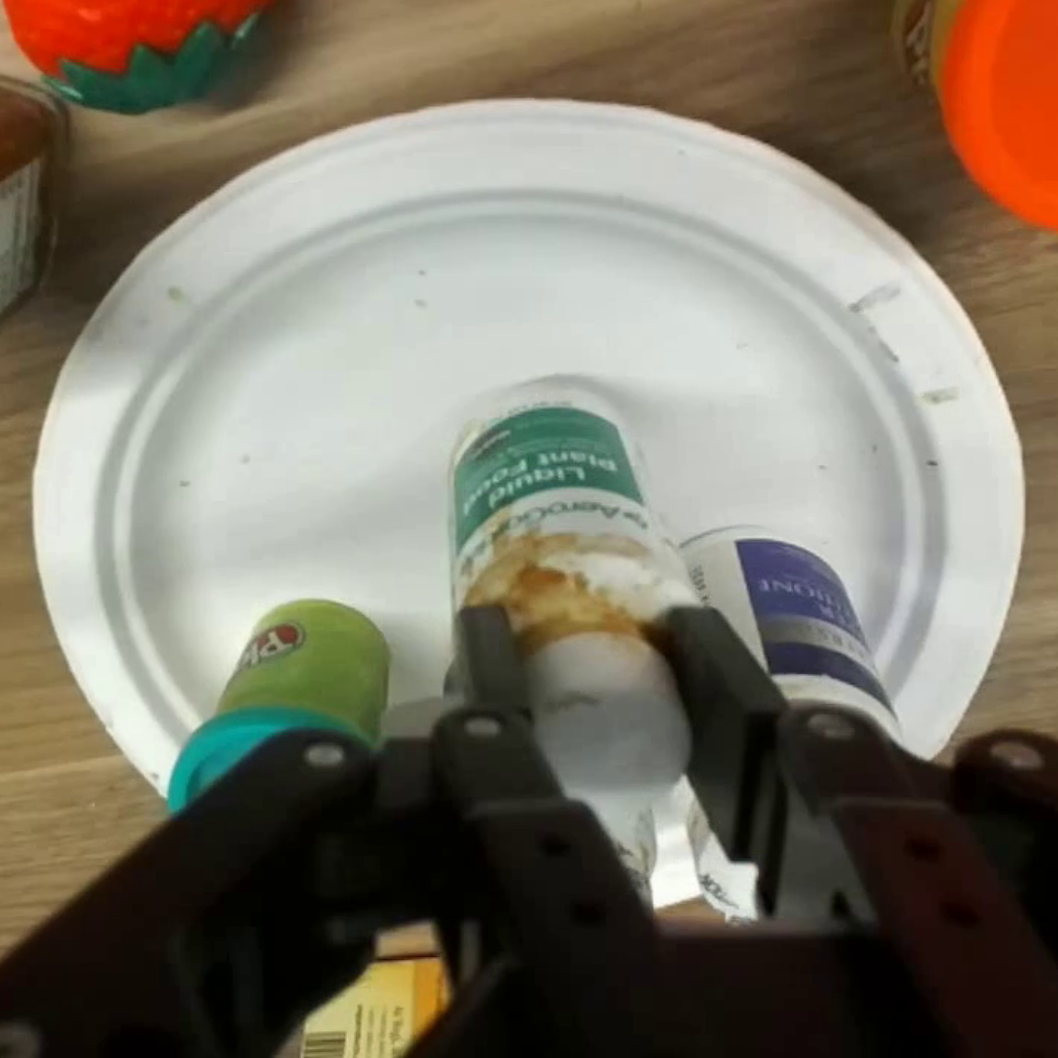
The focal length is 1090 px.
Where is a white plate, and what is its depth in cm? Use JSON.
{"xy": [335, 345], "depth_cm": 23.7}
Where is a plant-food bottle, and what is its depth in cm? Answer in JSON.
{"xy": [557, 531], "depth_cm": 17.6}
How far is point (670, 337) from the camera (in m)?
0.23
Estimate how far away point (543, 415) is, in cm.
21.6
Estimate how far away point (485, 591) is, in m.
0.17
